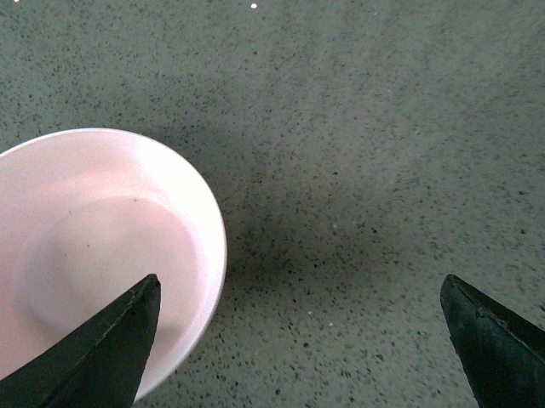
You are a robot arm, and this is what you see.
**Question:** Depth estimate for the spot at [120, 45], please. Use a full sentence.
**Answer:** The distance between the lens and the spot at [120, 45] is 23.7 centimeters.

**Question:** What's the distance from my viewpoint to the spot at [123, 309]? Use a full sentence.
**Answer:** The spot at [123, 309] appears at a camera distance of 8.1 centimeters.

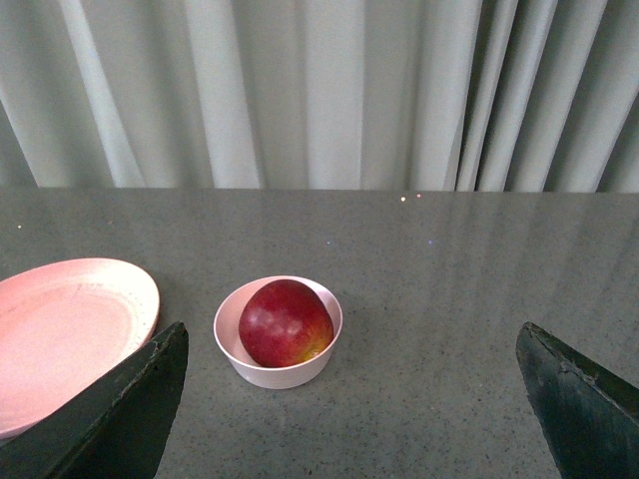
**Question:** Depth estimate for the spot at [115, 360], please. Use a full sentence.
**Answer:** The distance between the lens and the spot at [115, 360] is 39.1 centimeters.

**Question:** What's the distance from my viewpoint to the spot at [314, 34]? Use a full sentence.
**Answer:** The spot at [314, 34] appears at a camera distance of 57.8 centimeters.

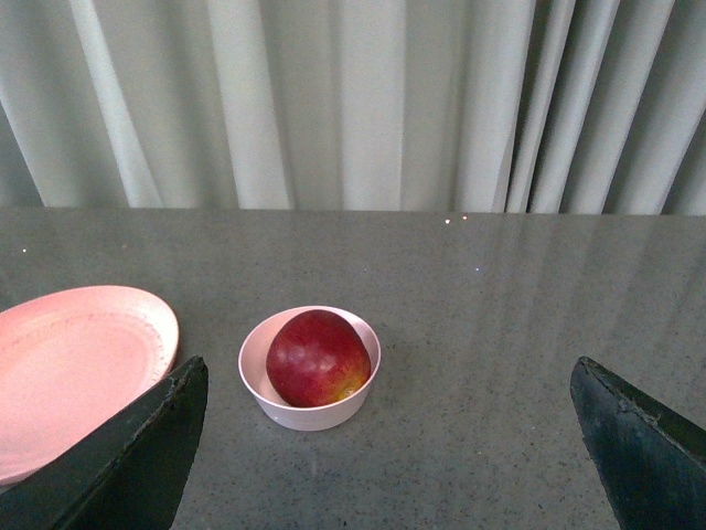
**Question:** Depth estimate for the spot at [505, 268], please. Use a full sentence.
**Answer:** The distance between the lens and the spot at [505, 268] is 57.7 centimeters.

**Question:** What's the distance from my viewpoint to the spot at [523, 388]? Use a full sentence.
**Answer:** The spot at [523, 388] appears at a camera distance of 40.5 centimeters.

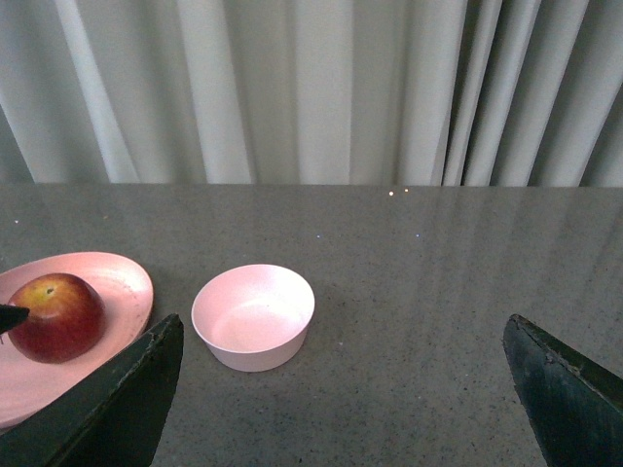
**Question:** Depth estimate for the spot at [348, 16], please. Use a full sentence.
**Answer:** The distance between the lens and the spot at [348, 16] is 54.9 centimeters.

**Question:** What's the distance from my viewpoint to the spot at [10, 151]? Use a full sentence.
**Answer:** The spot at [10, 151] appears at a camera distance of 72.9 centimeters.

